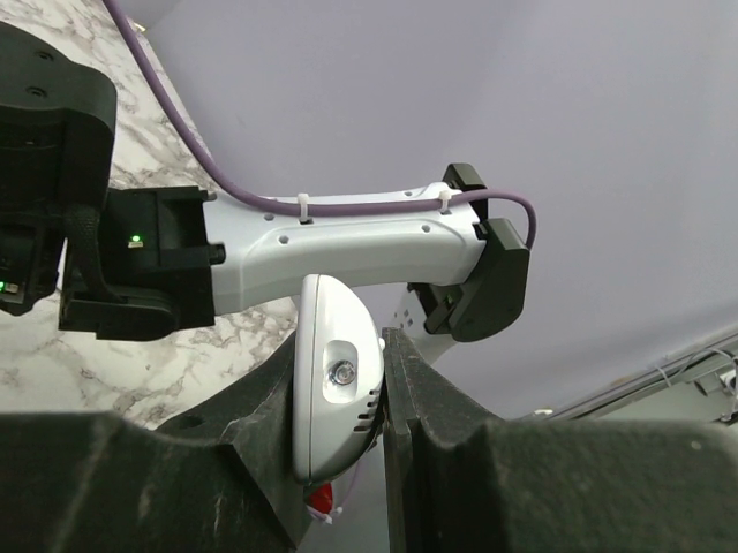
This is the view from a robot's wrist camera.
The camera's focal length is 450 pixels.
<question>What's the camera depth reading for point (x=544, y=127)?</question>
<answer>Maybe 29.8 inches.</answer>
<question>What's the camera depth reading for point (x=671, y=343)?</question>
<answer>Maybe 30.4 inches.</answer>
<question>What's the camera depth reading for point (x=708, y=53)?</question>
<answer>Maybe 27.1 inches.</answer>
